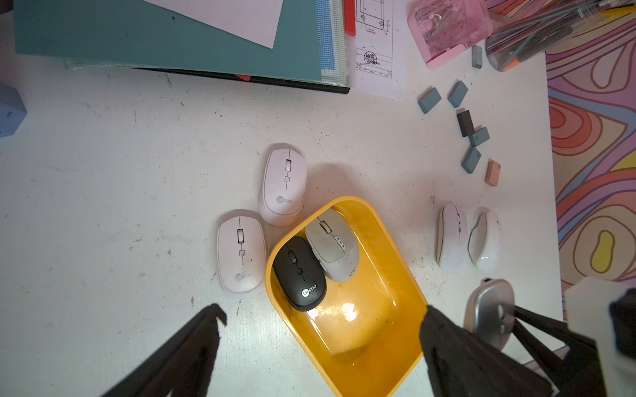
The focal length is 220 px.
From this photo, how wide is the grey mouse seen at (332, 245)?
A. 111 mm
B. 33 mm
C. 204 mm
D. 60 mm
D. 60 mm
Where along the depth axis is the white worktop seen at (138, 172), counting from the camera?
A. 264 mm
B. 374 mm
A. 264 mm
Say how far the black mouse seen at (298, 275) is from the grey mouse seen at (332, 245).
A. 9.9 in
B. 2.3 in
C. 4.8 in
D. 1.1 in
B. 2.3 in
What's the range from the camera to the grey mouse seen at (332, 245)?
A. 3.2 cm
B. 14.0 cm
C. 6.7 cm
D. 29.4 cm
D. 29.4 cm
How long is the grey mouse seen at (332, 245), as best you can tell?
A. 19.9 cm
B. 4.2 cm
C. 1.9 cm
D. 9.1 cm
D. 9.1 cm
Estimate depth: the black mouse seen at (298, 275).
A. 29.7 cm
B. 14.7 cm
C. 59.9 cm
A. 29.7 cm
